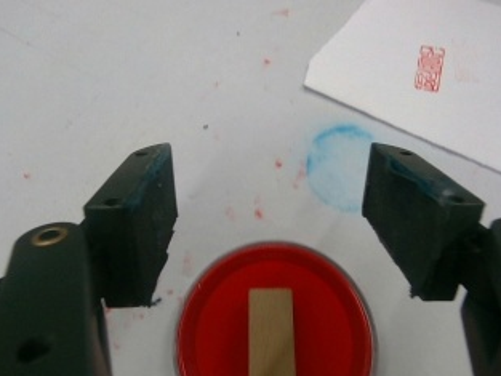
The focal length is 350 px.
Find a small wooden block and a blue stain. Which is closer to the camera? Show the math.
Small wooden block: pixel (271, 300), depth ≈ 11.9 cm
Blue stain: pixel (341, 146), depth ≈ 18.3 cm
Comparison: 11.9 < 18.3
Closer: small wooden block
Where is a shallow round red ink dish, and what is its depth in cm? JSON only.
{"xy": [333, 332], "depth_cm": 13.5}
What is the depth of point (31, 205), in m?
0.189
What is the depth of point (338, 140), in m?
0.185
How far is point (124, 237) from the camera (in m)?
0.076
